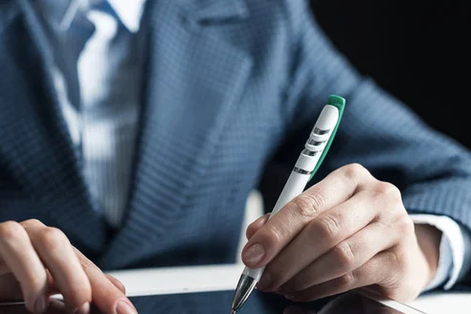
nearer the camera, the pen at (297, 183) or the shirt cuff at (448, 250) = The pen
